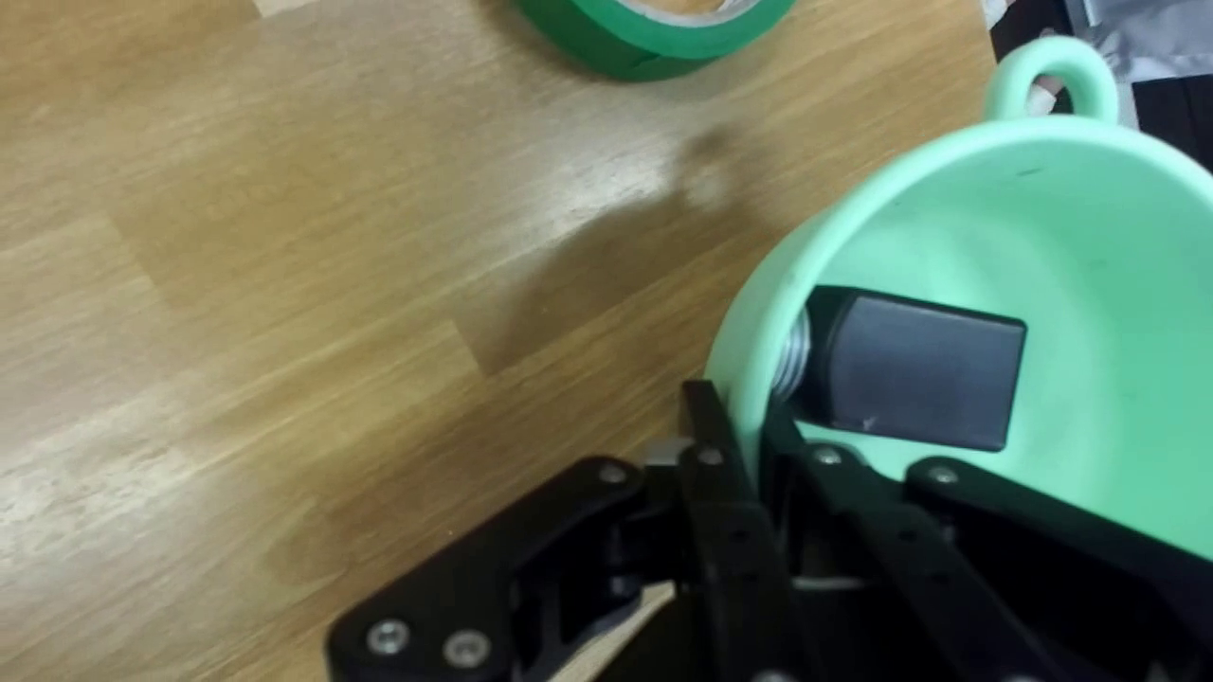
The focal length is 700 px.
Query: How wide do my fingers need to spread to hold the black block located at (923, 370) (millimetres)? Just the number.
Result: 33
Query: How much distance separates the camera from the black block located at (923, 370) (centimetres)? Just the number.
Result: 16.7
